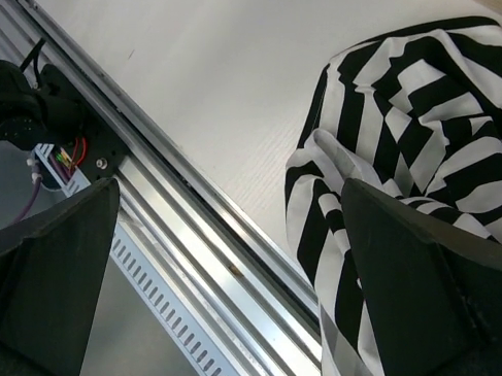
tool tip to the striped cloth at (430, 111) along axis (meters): 0.130
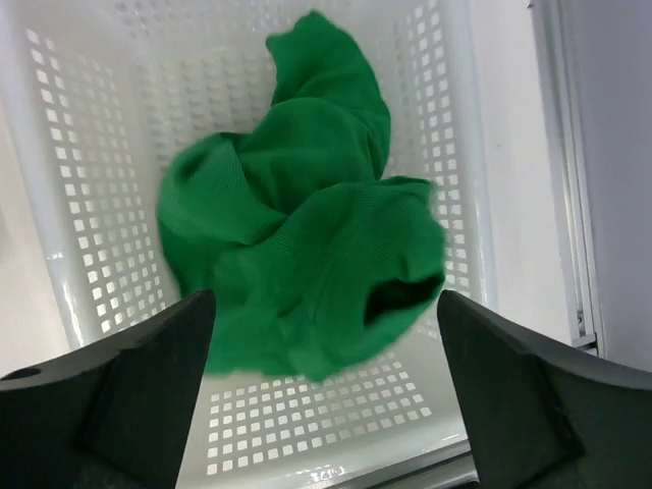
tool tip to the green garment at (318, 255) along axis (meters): 0.081
